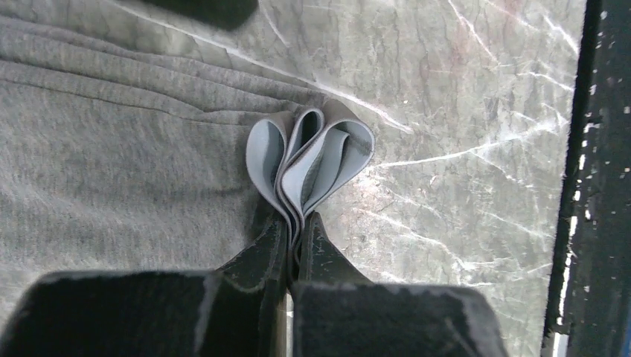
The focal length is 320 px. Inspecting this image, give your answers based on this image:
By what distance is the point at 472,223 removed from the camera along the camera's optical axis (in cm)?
18.8

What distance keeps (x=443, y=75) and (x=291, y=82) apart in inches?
3.20

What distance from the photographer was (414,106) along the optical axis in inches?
6.63

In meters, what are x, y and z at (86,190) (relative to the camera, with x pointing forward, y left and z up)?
(0.134, 0.096, -0.004)

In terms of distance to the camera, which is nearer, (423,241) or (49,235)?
(49,235)

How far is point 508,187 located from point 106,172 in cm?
21.0

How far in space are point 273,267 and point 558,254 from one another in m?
0.211

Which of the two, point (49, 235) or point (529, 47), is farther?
point (529, 47)

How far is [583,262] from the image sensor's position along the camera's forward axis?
21.0cm

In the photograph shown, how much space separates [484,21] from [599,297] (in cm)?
20.1

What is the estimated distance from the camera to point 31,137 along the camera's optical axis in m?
0.124

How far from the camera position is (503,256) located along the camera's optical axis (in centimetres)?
19.7

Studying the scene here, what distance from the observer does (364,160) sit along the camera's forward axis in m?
0.131

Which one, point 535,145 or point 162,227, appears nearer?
point 162,227

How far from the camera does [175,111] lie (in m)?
0.138

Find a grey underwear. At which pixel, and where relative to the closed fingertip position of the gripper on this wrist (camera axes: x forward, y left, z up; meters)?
[111,149], offset (-0.016, 0.079, 0.031)

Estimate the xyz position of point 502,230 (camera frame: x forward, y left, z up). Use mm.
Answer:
(194, -114, -31)

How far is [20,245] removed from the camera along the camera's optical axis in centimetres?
13.3
